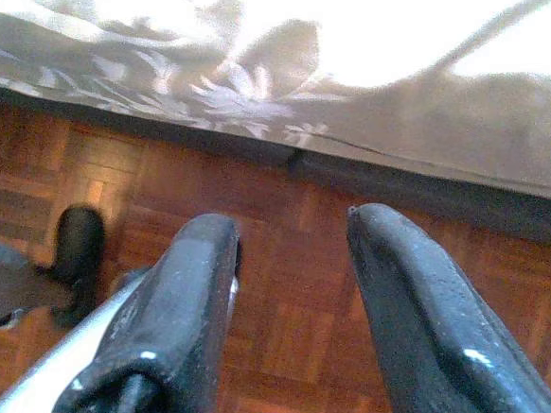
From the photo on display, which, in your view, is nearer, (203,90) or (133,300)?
(133,300)

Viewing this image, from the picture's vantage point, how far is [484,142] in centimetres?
33.0

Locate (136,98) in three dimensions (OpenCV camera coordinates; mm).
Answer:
(-132, -102, 356)

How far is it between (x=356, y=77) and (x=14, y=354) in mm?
732

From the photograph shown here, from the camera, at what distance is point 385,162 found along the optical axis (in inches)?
16.61

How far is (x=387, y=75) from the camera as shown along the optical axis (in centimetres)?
26.9

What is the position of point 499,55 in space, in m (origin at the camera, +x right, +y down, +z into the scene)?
(0.151, -0.102, 0.252)

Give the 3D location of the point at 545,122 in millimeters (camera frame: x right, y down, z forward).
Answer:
(212, -66, 293)

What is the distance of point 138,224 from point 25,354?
301mm

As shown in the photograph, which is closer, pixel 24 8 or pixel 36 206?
pixel 24 8

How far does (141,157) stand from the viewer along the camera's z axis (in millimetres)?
664

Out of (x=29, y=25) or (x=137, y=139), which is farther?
(x=137, y=139)

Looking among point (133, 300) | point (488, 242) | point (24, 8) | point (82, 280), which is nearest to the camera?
point (133, 300)

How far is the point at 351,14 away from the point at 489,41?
94 mm

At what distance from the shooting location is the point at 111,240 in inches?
26.22

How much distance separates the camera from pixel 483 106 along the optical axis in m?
0.286

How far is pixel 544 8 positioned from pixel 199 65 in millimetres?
234

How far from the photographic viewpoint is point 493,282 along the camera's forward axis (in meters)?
0.721

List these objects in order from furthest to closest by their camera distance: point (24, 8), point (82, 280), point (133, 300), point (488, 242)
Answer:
point (488, 242), point (82, 280), point (24, 8), point (133, 300)

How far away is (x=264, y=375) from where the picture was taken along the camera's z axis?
2.321 feet

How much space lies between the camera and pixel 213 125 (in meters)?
0.398

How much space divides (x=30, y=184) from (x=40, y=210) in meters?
0.047

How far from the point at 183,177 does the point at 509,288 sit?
0.654 metres
